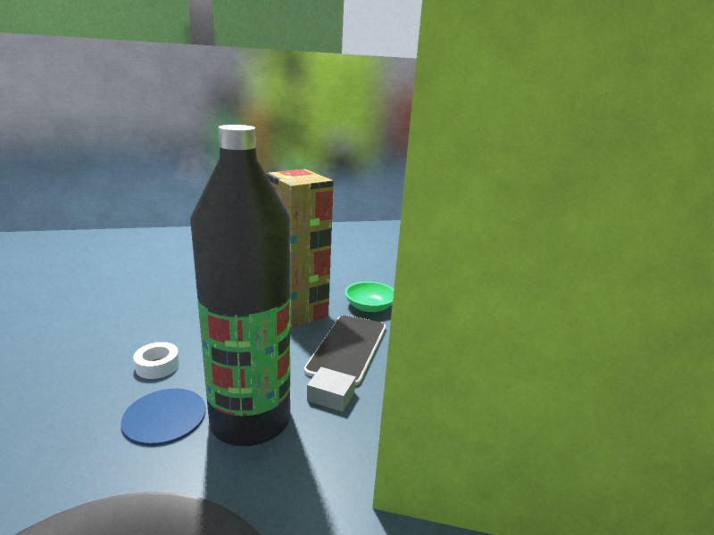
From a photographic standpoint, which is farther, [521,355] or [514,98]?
[521,355]

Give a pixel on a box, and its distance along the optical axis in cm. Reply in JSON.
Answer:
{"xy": [307, 241], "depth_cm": 65.7}

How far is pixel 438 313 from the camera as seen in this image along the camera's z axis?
0.336m

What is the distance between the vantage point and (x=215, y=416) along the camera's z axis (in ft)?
1.578

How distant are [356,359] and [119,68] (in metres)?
0.739

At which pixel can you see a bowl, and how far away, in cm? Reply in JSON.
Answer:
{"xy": [369, 296], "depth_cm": 79.2}

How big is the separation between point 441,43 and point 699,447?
329mm

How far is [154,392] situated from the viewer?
54.5 centimetres

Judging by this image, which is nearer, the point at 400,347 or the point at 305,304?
the point at 400,347

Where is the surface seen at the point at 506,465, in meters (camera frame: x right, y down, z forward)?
(0.119, 0.159, 0.377)

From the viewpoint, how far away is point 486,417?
0.363 metres

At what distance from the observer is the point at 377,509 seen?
0.426 metres

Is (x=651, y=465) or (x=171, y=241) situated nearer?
(x=651, y=465)

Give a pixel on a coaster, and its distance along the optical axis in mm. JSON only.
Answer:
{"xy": [163, 416], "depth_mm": 511}

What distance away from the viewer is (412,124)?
0.290 meters

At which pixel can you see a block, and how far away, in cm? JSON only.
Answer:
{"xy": [331, 389], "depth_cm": 54.0}

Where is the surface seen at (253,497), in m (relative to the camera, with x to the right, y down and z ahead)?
(-0.095, 0.209, 0.430)

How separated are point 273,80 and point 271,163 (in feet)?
0.568

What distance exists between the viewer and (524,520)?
39.6 cm

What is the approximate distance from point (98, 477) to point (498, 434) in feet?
1.194

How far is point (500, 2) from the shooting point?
0.839ft
